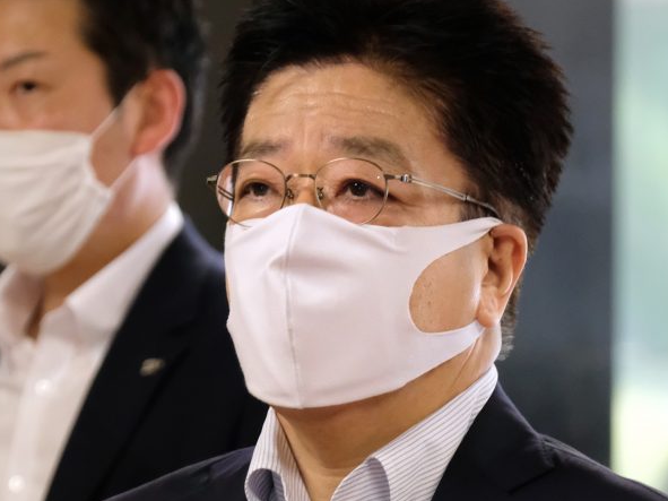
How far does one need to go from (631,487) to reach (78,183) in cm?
223

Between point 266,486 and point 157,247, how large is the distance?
70.7 inches

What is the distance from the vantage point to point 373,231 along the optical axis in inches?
121

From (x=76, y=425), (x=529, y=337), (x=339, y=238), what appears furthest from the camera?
(x=529, y=337)

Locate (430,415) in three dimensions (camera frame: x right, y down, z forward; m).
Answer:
(0.11, 0.18, 3.14)

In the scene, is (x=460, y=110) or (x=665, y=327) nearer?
(x=460, y=110)

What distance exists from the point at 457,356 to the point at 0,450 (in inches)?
74.9

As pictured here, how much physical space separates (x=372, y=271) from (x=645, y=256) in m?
2.64

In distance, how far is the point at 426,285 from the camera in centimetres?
312

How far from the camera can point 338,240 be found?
306 centimetres

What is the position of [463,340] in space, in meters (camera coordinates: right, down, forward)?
(0.14, 0.10, 3.14)

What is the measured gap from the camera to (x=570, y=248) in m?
5.46

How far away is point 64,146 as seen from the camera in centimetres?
500

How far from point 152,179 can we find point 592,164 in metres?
0.91

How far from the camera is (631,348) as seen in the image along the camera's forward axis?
5.64m

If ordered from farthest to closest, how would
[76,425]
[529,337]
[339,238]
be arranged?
[529,337], [76,425], [339,238]

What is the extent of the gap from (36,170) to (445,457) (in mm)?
2052

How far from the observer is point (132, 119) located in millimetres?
5109

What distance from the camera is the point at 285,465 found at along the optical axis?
3157mm

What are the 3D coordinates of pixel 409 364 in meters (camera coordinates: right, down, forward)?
(0.08, 0.12, 3.08)

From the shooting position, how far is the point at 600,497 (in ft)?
9.55

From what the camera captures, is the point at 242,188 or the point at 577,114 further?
the point at 577,114

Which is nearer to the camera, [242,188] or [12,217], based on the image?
[242,188]
